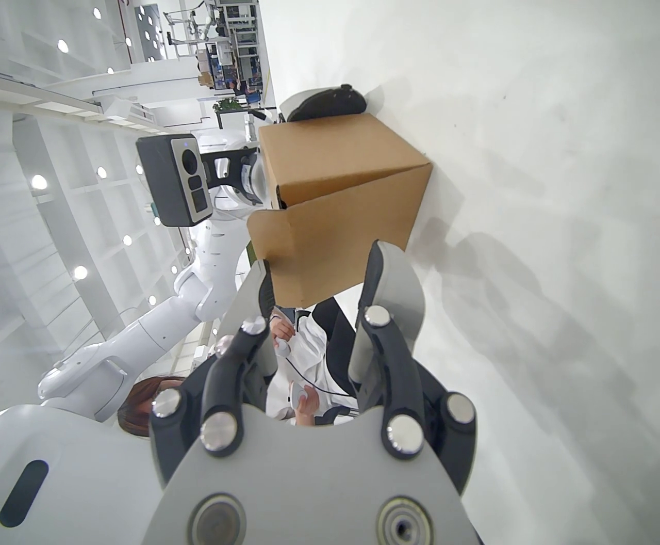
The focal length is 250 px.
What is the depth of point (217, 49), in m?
4.373
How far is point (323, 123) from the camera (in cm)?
15.5
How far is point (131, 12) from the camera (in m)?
4.586
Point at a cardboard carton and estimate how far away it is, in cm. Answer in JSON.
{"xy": [347, 182], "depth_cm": 11.6}
